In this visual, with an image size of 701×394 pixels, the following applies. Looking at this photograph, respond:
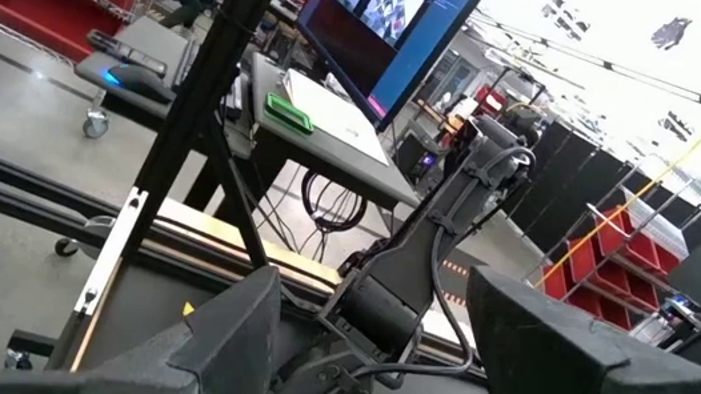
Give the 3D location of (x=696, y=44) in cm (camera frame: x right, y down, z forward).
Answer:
(299.1, -131.9, 388.0)

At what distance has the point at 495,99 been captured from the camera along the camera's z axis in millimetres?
5124

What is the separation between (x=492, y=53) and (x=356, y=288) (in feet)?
17.760

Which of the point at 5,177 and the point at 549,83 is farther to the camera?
the point at 549,83

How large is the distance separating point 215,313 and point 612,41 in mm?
5257

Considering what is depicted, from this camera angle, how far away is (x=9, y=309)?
1.266 meters

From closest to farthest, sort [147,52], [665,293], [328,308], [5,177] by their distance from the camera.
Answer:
[328,308], [5,177], [147,52], [665,293]

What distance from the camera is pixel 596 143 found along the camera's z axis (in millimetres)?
4453

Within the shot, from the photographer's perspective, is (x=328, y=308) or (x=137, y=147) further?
(x=137, y=147)

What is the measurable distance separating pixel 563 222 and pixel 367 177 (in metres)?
4.115

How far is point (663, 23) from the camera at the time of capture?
406.4 centimetres

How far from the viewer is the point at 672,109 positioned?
400.4 centimetres

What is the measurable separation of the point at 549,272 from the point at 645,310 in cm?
79.1

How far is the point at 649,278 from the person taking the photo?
3618 mm

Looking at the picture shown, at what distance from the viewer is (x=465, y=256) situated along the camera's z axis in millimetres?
4044

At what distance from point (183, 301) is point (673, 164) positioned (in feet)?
14.920

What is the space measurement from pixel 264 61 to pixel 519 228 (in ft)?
14.356

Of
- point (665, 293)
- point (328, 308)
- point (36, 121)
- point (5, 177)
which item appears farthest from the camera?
point (665, 293)

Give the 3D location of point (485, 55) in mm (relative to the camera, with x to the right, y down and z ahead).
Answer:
(1558, -1639, 5102)

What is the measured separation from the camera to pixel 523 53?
16.682 feet

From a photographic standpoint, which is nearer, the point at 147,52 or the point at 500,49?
the point at 147,52

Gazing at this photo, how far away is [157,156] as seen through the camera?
49.5cm

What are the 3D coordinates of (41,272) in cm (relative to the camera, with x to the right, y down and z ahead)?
(-107.2, 26.1, 142.9)
